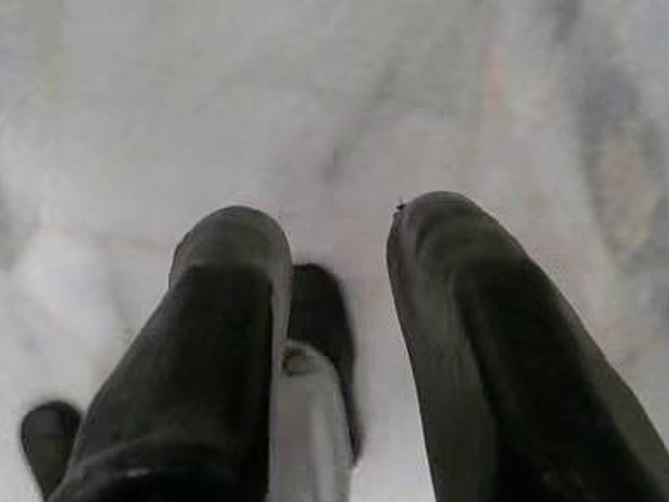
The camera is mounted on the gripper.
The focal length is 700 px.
The depth at the spot at pixel x=145, y=203 is 617 millimeters.
Between the spot at pixel x=503, y=157 and the spot at pixel x=169, y=162, the distance is 292 millimeters.
The distance between the lens and the spot at pixel x=503, y=157 is 610 millimeters.
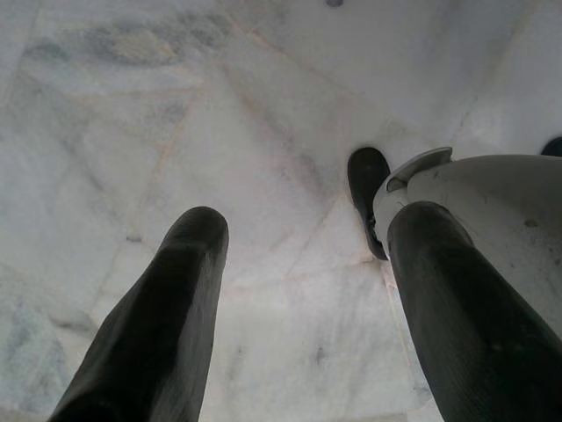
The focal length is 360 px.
The depth at the spot at pixel x=361, y=190 is 581 millimeters.
Between the spot at pixel x=299, y=378 and the spot at pixel x=361, y=190, the distance is 375 millimeters.
The distance between the lens and the spot at pixel x=201, y=83 is 597 millimeters.
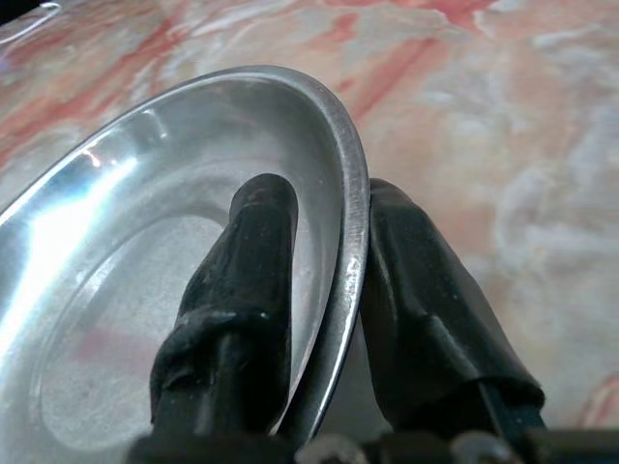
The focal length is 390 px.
The depth at the spot at pixel x=487, y=158 is 146 millimeters.
Between the spot at pixel x=553, y=159 and the spot at pixel x=532, y=43, the distance is 78 millimeters.
The distance between the lens and the spot at pixel x=553, y=159 is 137 millimeters.
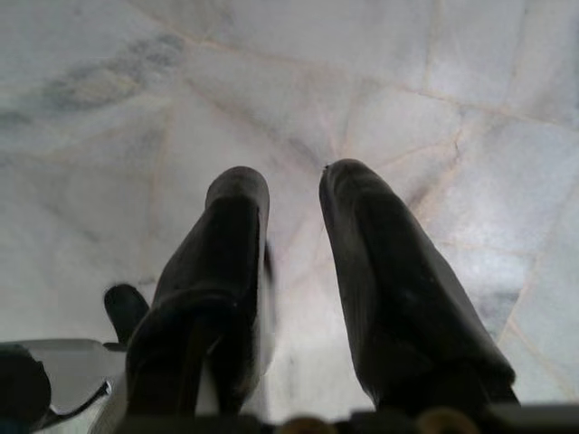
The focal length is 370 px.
The depth at the spot at pixel x=59, y=310 is 643 millimeters.
Between the spot at pixel x=274, y=382 and the spot at pixel x=514, y=194, the distance is 530 millimeters.
The distance between the lens and the spot at pixel x=317, y=73 is 605 millimeters.
